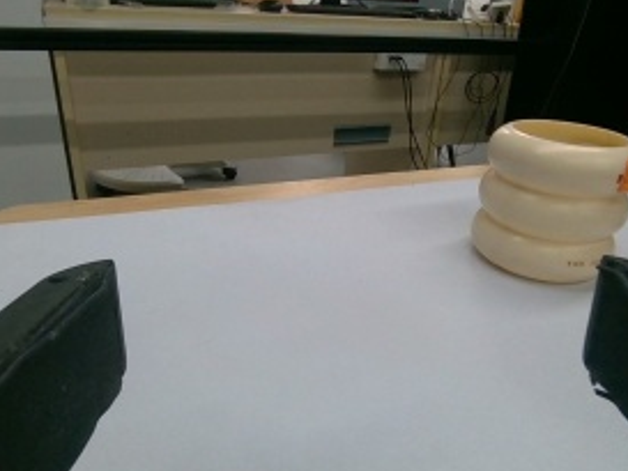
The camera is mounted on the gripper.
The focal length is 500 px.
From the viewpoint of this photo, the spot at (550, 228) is 13.4 in away.
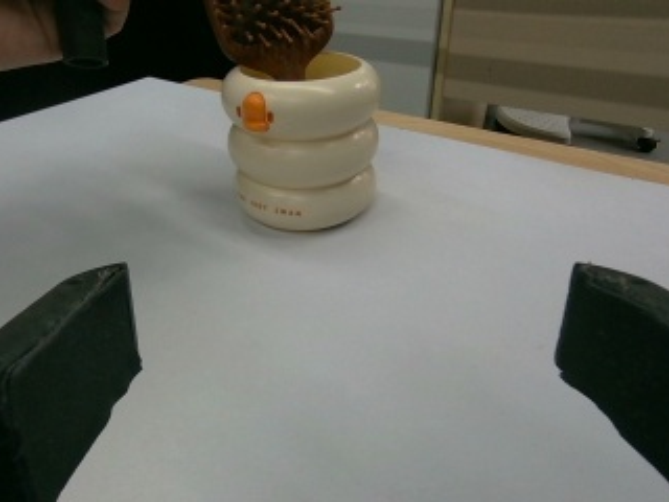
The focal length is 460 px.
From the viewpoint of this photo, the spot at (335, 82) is 10.3 in away.
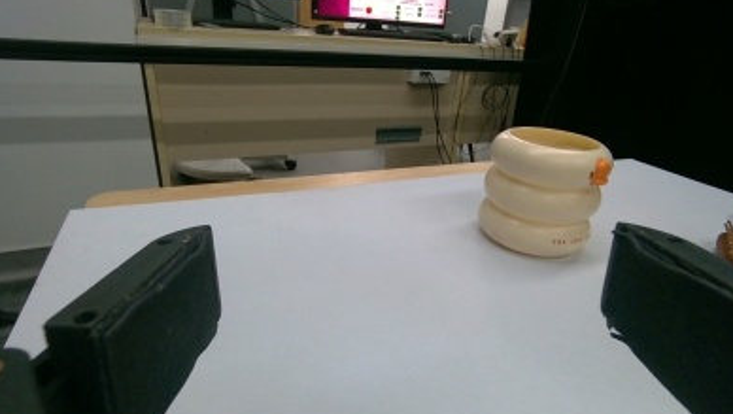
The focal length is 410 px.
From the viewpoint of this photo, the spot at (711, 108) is 48.2 in away.
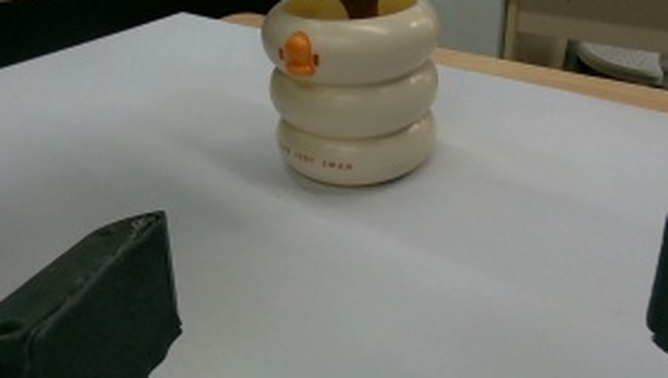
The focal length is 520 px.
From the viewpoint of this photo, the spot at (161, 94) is 18.3 in away.
